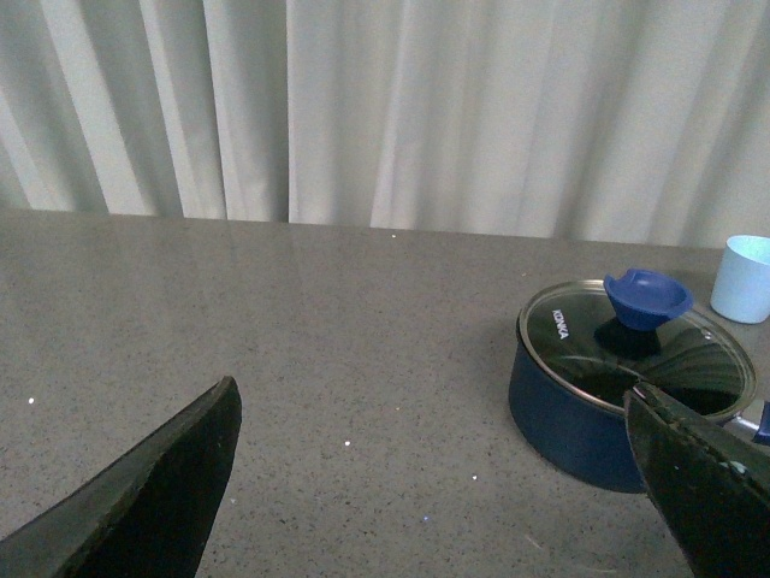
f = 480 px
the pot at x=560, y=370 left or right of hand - right
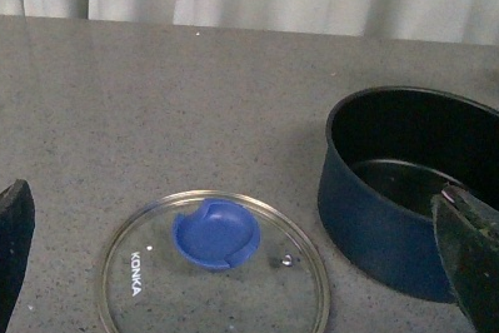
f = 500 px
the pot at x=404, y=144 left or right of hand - right
